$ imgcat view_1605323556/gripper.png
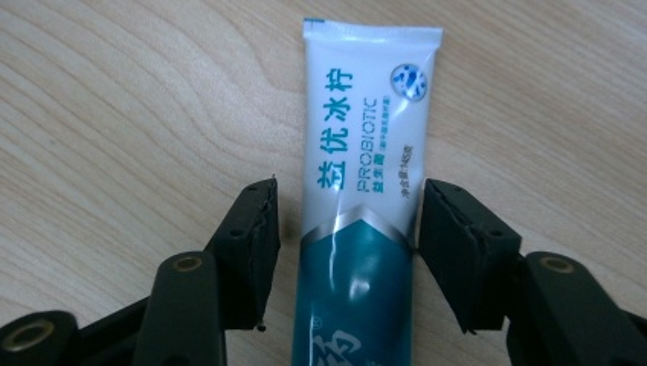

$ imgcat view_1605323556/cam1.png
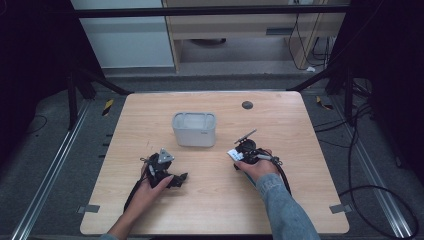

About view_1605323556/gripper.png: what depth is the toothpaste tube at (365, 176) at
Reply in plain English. Roughly 96 millimetres from the viewpoint.
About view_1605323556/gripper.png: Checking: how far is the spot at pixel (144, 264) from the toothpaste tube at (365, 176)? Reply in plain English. The distance is about 81 millimetres.
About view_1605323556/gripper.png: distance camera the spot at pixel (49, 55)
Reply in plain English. That's 122 millimetres.
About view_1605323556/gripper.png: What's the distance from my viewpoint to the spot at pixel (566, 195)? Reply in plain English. 111 millimetres from the camera.
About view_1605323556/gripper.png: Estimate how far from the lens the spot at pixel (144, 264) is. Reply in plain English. 112 millimetres or so.
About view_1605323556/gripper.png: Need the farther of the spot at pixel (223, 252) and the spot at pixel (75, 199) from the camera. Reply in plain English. The spot at pixel (75, 199), by depth.
